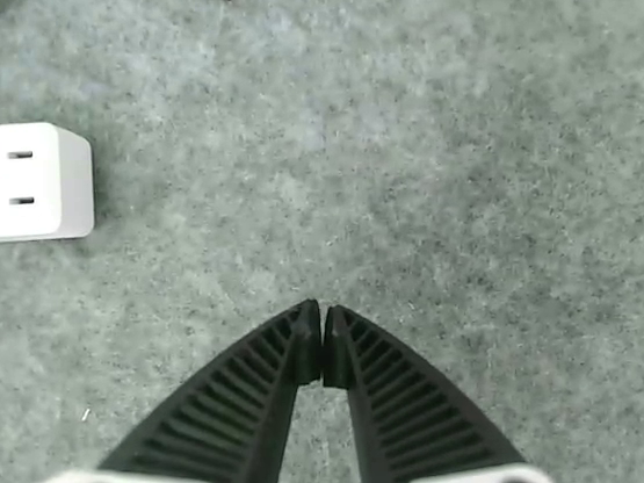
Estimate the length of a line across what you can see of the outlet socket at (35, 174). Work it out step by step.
Physical size ≈ 3.0 cm
Opposite edges: (33, 123), (39, 239)
Size in the image = √((39 − 33)² + (239 − 123)²) = 116 px
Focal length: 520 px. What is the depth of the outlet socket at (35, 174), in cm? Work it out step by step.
Depth = focal length × physical size ÷ size in the image = 520 × 3.0 ÷ 116 = 13.4 cm
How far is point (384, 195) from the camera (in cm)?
16.0
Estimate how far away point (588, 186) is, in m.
0.163
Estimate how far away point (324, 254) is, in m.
0.159
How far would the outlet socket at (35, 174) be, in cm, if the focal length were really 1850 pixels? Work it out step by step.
Depth = focal length × physical size ÷ size in the image = 1850 × 3.0 ÷ 116 = 47.8 cm
